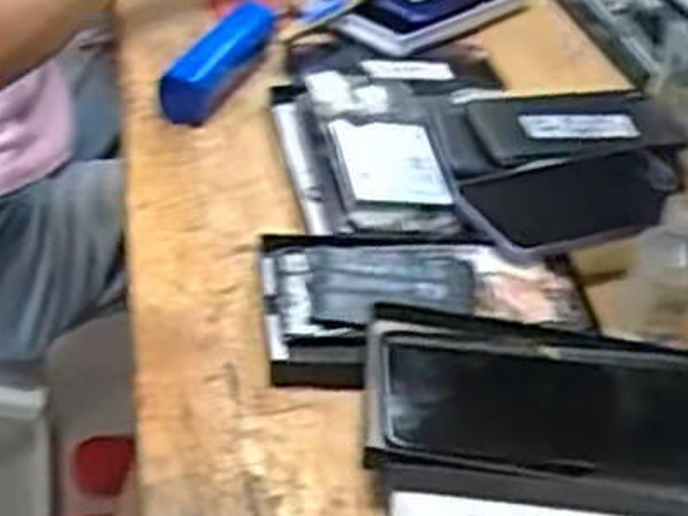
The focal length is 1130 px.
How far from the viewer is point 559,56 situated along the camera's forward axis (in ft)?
2.858

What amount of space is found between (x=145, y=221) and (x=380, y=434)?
0.711 feet

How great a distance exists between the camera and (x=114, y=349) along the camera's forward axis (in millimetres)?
1243

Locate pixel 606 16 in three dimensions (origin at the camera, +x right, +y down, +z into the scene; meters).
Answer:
(0.210, -0.194, 0.910)

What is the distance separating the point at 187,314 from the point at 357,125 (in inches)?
7.54

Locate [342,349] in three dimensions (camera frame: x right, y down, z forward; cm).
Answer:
(-0.1, 4.5, 56.6)

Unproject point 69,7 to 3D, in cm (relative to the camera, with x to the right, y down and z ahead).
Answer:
(-17.6, -16.0, 70.9)

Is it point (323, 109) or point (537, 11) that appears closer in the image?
point (323, 109)

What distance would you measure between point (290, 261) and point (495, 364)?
0.438 ft

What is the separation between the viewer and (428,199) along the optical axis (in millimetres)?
664

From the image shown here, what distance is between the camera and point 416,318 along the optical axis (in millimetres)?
562

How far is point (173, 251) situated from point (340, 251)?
0.304 feet

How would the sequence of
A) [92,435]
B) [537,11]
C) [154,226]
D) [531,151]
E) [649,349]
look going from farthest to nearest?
[92,435] → [537,11] → [531,151] → [154,226] → [649,349]

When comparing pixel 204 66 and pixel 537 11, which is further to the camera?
pixel 537 11

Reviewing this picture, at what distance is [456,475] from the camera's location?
1.607 feet

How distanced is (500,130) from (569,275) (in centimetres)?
13.9

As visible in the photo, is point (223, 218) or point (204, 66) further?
point (204, 66)

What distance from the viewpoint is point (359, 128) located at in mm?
707

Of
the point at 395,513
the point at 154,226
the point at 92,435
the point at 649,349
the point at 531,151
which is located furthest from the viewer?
the point at 92,435

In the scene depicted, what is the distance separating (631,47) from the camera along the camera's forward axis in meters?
0.854

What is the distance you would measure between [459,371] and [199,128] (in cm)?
27.6

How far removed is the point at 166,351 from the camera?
0.562 meters

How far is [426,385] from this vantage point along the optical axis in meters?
0.525
